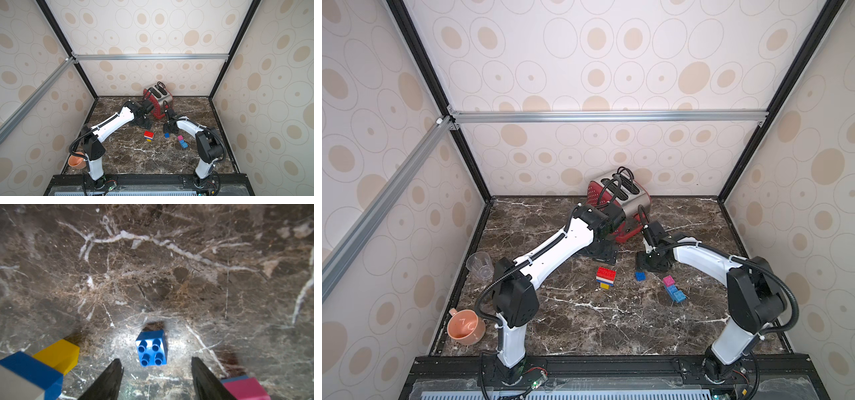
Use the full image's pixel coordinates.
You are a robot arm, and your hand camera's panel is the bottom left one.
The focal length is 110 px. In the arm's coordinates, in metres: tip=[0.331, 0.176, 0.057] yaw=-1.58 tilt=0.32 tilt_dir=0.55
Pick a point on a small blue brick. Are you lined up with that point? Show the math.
Small blue brick: pixel (152, 348)
Spot straight below the gripper: (161, 345)
Gap right in the image ≈ -0.010 m
Gap up in the image ≈ -0.002 m
Image right, in the arm's axes = (cos(yaw), sin(yaw)) = (cos(-1.58), sin(-1.58)) = (-0.009, -1.000)
Image up, in the arm's axes = (-sin(yaw), cos(yaw)) = (1.000, -0.009)
Move = gap right × image right + gap up × image up = -0.010 × (-0.009, -1.000) + (-0.002) × (1.000, -0.009) = (-0.002, 0.010) m
New position = tip + move = (0.331, 0.176) + (-0.002, 0.010) = (0.329, 0.186) m
Distance to move = √((-0.002)² + 0.010²) = 0.010 m
Lined up (within 0.02 m)? 0.010 < 0.02, so yes
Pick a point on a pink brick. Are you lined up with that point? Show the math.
Pink brick: pixel (244, 388)
Spot straight below the gripper: (161, 345)
Gap right in the image ≈ 0.083 m
Gap up in the image ≈ -0.030 m
Image right, in the arm's axes = (cos(yaw), sin(yaw)) = (cos(-1.58), sin(-1.58)) = (-0.009, -1.000)
Image up, in the arm's axes = (-sin(yaw), cos(yaw)) = (1.000, -0.009)
Move = gap right × image right + gap up × image up = 0.083 × (-0.009, -1.000) + (-0.030) × (1.000, -0.009) = (-0.031, -0.083) m
New position = tip + move = (0.331, 0.176) + (-0.031, -0.083) = (0.300, 0.093) m
Distance to move = √((-0.031)² + (-0.083)²) = 0.089 m
Lined up (within 0.02 m)? 0.089 ≥ 0.02, so no
